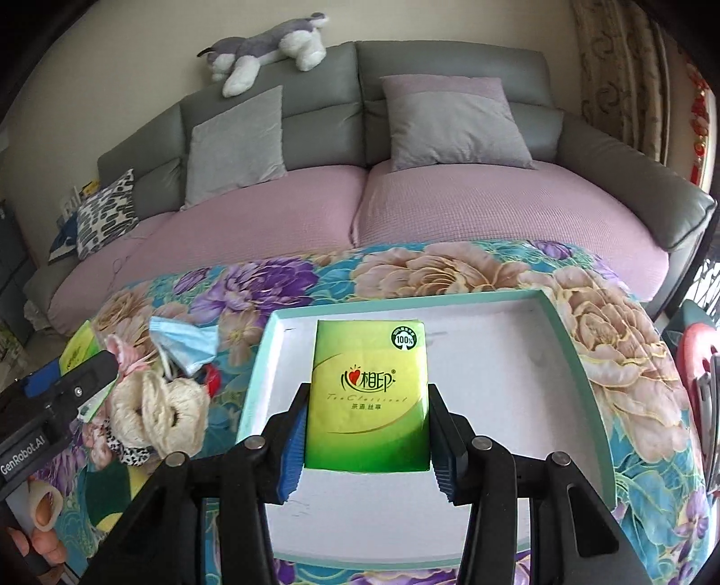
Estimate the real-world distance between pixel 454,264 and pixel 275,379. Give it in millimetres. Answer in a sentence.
The real-world distance between pixel 454,264 and pixel 275,379 is approximately 259 mm.
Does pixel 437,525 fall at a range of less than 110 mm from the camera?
No
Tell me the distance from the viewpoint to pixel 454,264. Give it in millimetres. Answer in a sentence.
Along the camera's viewing axis, pixel 454,264 is 346 mm out.
